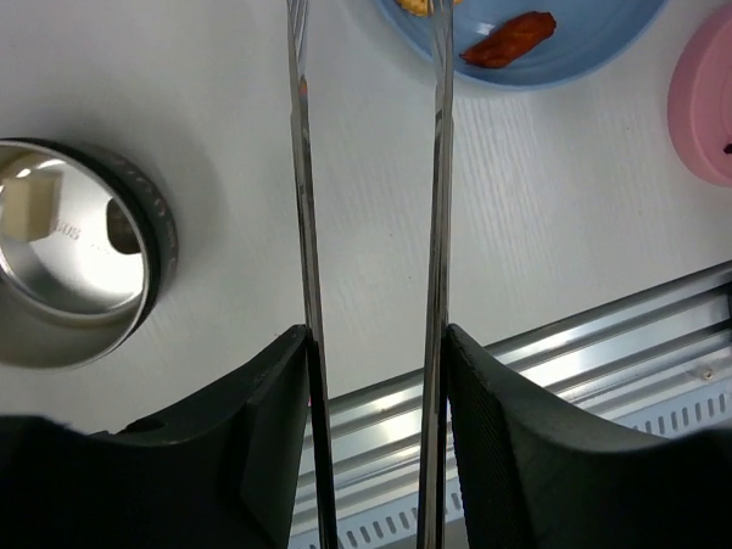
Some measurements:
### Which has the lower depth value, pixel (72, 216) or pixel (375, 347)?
pixel (72, 216)

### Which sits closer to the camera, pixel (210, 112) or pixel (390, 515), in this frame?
pixel (210, 112)

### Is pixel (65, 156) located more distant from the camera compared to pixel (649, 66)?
no

